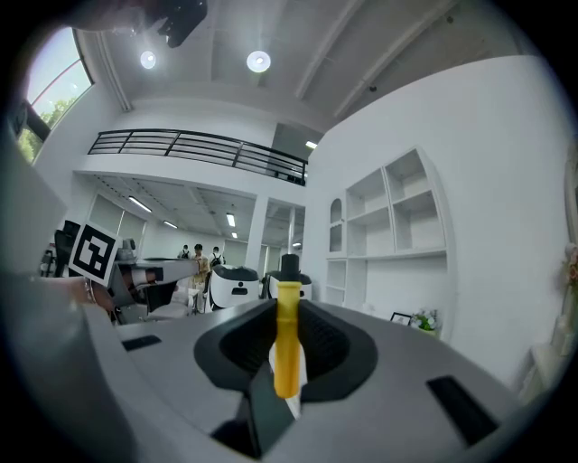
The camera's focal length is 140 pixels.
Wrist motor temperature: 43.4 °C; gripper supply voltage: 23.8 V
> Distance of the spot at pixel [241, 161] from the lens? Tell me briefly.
The depth is 2.55m.
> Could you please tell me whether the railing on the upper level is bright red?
No, the railing is black.
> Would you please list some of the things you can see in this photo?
Yellow object, gripper, shelves, plant, railing, ceiling lights, people.
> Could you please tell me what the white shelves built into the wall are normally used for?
Storing or displaying items.
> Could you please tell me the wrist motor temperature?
43.4 °C
